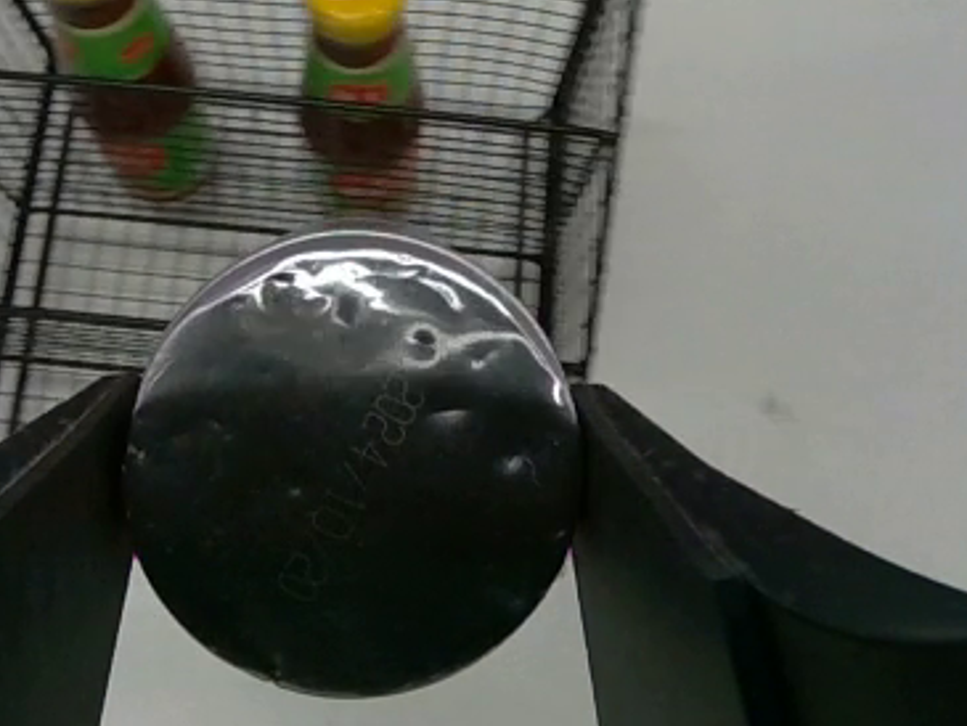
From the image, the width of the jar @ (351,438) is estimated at 0.055 m.
